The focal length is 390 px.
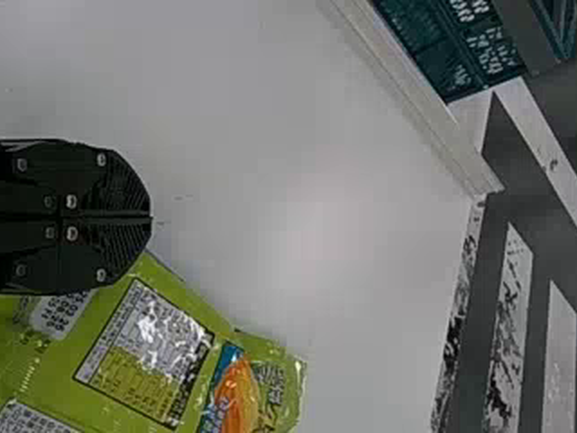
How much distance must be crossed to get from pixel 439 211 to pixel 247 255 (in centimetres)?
32.1

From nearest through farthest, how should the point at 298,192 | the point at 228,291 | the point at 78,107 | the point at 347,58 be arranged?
the point at 78,107
the point at 228,291
the point at 298,192
the point at 347,58

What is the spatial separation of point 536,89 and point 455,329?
2604mm

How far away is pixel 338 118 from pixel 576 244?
3909mm

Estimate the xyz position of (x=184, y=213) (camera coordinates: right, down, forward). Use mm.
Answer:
(-78, -2, 292)

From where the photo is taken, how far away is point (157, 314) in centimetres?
22.6

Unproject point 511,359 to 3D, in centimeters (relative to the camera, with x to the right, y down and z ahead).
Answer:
(129.4, 83.6, 232.7)

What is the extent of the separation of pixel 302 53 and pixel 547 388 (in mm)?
3052

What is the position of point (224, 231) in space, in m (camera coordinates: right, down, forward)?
(-0.052, 0.012, 0.312)

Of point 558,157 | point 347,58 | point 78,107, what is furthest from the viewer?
point 558,157

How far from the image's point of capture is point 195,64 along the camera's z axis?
320 millimetres

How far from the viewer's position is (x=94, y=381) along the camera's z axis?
0.643 feet

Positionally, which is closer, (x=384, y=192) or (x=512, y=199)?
(x=384, y=192)

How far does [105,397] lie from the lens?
19.8cm

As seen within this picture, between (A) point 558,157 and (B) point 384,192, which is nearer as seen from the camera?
(B) point 384,192

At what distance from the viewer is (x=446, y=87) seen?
55.7cm

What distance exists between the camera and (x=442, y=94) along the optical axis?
56.7 cm

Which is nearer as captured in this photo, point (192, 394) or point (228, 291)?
point (192, 394)

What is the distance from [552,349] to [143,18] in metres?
3.33

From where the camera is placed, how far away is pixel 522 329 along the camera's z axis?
249.3 centimetres

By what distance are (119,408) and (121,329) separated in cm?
4.0

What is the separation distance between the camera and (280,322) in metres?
0.33

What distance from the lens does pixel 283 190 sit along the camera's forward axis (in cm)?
36.1
